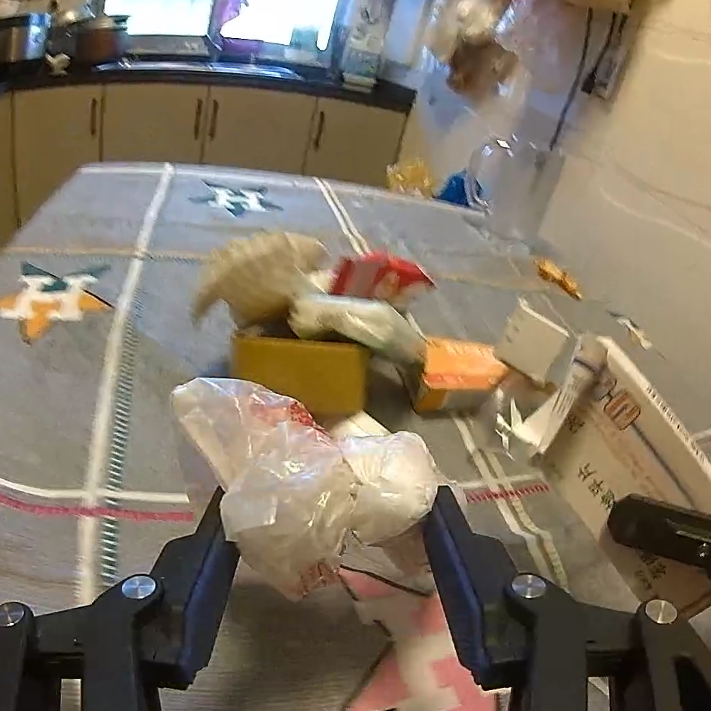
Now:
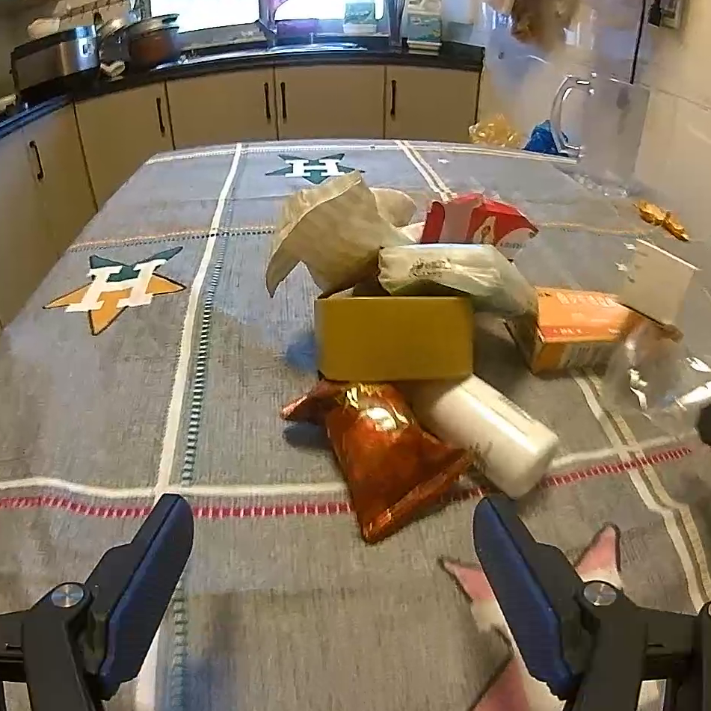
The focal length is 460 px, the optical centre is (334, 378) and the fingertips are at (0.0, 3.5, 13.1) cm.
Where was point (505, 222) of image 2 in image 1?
[406, 278]
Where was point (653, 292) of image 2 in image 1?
[527, 352]
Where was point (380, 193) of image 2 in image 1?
[298, 242]
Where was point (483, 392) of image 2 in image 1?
[369, 426]
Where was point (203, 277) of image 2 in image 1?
[128, 299]
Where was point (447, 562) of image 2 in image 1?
[336, 566]
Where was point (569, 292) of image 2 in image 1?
[457, 343]
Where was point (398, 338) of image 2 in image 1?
[301, 377]
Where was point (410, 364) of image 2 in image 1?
[309, 399]
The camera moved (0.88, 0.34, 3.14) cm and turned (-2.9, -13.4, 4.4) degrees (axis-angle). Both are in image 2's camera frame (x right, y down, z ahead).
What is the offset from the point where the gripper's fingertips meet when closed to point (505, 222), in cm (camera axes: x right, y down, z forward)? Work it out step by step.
Match in image 1: (406, 278)
Lens distortion: too large to triangulate
Estimated depth ≈ 24.1 cm
Right of the camera ≈ 9.9 cm
Down from the camera ≈ -9.0 cm
From the fingertips = (right, down, depth) - fingertips = (9.9, -9.0, 24.1) - (0.0, 3.5, 13.1) = (9.9, -12.5, 11.0) cm
Between the fingers? no
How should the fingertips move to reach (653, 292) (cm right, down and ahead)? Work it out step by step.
Match in image 1: (527, 352)
Lens distortion: too large to triangulate
Estimated depth ≈ 17.5 cm
Right of the camera ≈ 15.0 cm
Down from the camera ≈ -4.0 cm
From the fingertips = (right, down, depth) - fingertips = (15.0, -4.0, 17.5) - (0.0, 3.5, 13.1) = (15.0, -7.5, 4.4) cm
Between the fingers? no
